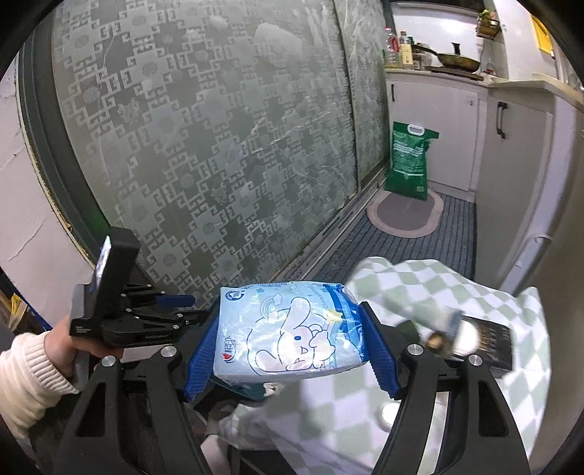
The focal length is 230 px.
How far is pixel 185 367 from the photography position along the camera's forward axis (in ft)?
0.216

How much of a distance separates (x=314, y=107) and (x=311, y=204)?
326 millimetres

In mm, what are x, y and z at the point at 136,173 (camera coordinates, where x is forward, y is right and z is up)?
(299, -263, 125)

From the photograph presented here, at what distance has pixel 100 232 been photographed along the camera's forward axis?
0.876 ft

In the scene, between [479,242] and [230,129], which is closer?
[230,129]

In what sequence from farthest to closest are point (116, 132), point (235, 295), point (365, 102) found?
point (365, 102) → point (116, 132) → point (235, 295)

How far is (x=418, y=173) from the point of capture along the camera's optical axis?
1.050 metres

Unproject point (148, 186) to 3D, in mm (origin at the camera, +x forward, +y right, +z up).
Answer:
(324, -252, 105)

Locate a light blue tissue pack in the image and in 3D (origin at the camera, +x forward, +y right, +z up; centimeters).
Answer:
(292, 329), at (9.9, 0.1, -3.9)

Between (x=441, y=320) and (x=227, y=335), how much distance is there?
0.204m

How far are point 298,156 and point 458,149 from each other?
0.987 meters

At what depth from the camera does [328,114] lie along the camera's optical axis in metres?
0.658

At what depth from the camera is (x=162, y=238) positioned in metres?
0.379

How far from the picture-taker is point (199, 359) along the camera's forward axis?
73mm

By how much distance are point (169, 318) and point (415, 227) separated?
1.056m

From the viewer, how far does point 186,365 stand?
6.7cm

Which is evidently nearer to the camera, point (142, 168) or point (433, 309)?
point (433, 309)

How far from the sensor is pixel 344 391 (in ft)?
0.528

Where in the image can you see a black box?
(488, 343)
